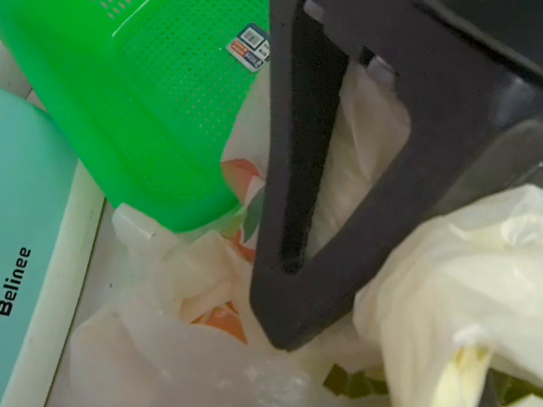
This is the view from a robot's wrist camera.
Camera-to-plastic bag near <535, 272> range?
7.8 cm

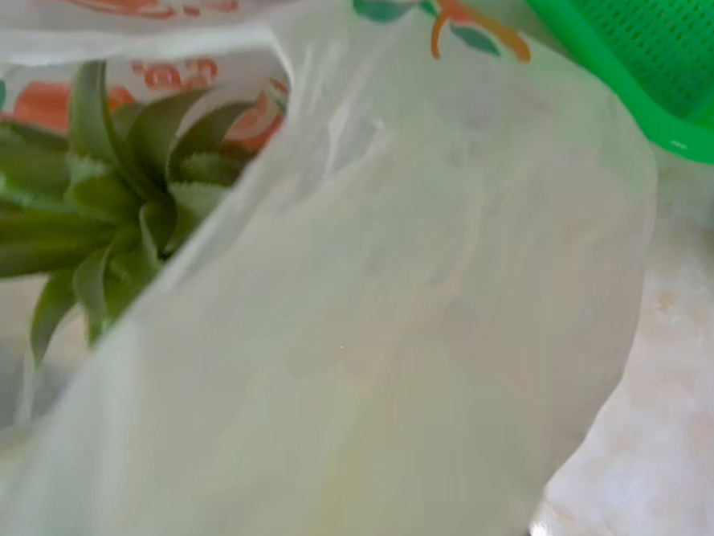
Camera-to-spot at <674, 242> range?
32.7 cm

